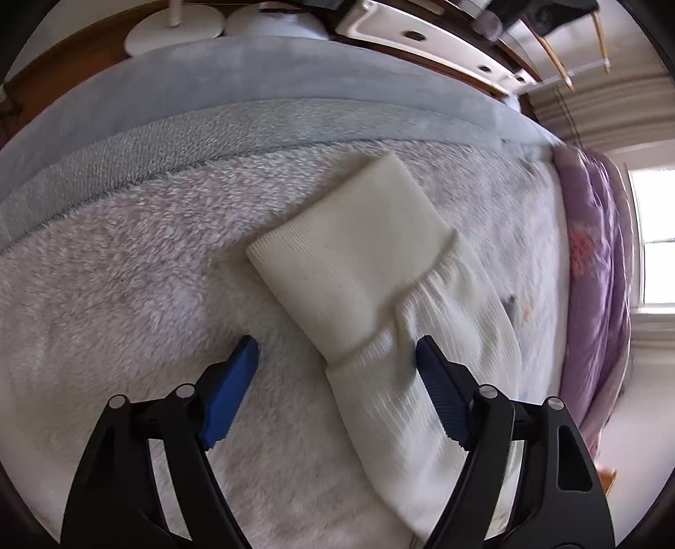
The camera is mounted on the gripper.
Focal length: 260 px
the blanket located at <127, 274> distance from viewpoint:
9cm
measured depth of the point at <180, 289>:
10cm
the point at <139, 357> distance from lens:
9cm
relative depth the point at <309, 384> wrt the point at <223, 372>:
3cm
